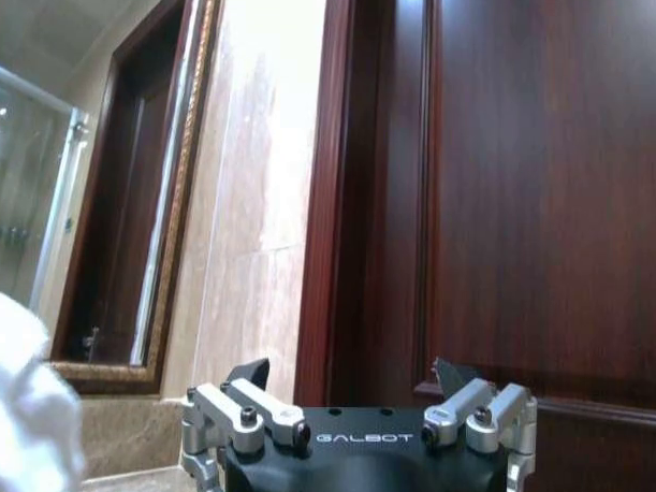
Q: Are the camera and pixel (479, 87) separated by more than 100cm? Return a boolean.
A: False
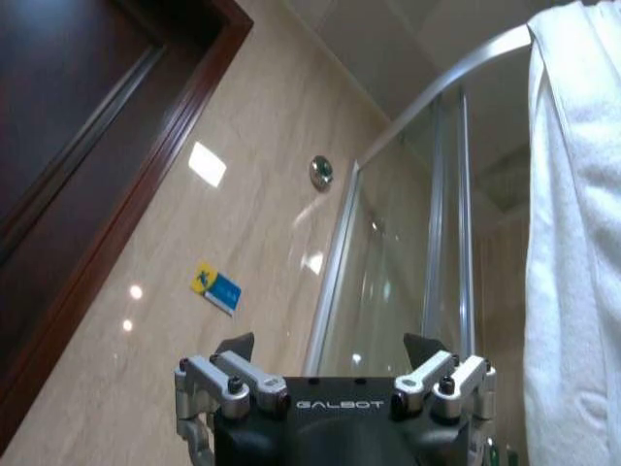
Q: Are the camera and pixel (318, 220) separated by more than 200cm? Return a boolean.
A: False
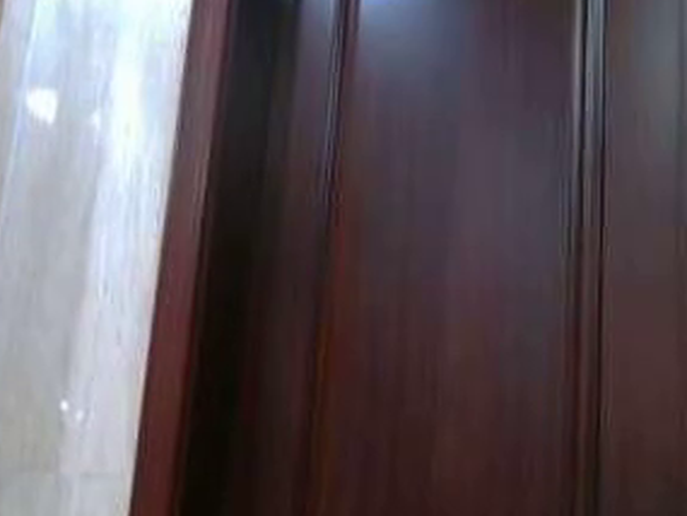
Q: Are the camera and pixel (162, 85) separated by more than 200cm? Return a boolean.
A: False
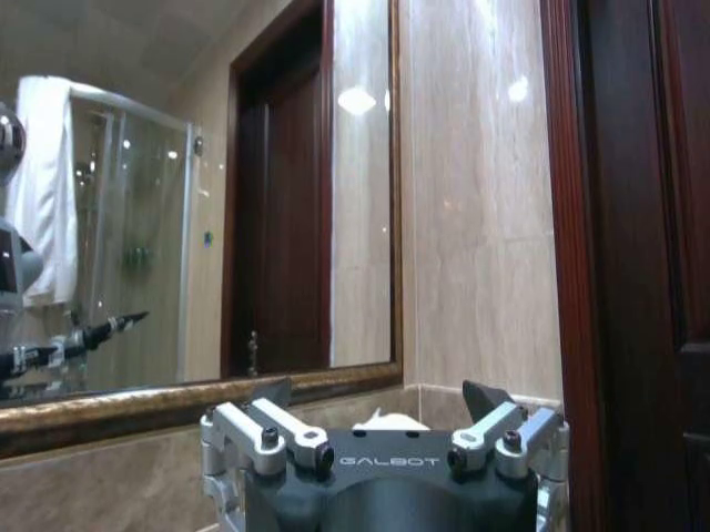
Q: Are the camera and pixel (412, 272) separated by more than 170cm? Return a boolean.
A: False
